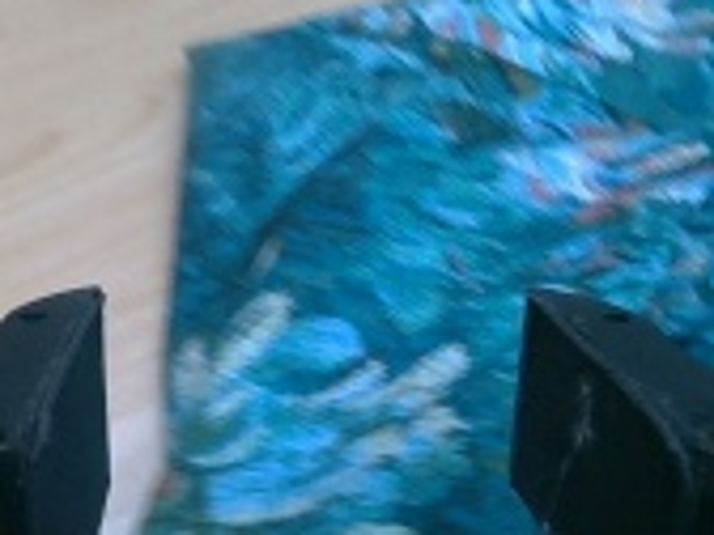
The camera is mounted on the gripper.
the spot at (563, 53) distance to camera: 11.2 inches
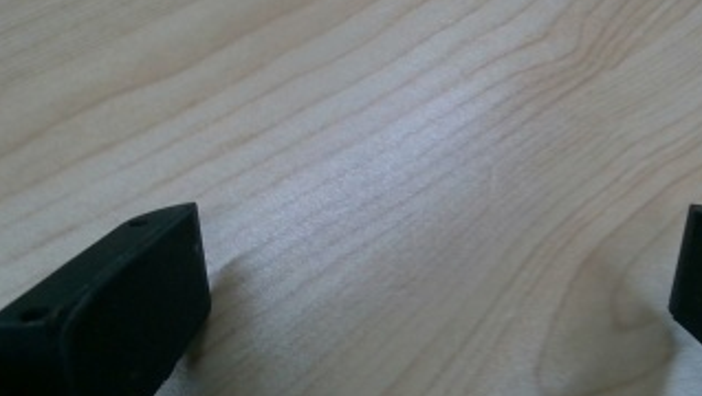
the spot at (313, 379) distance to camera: 3.6 inches
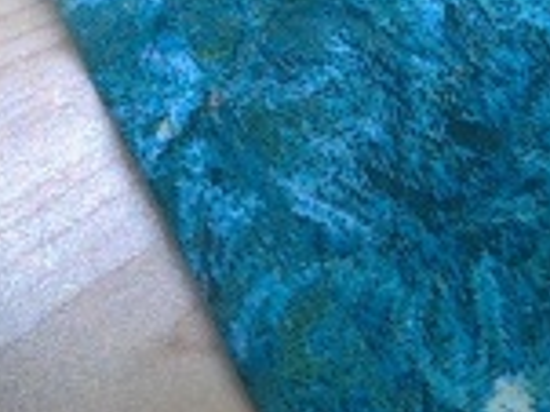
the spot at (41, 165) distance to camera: 4.2 inches
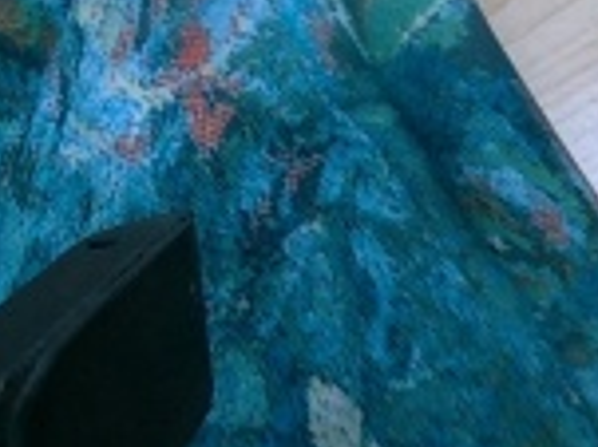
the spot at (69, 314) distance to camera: 3.0 inches
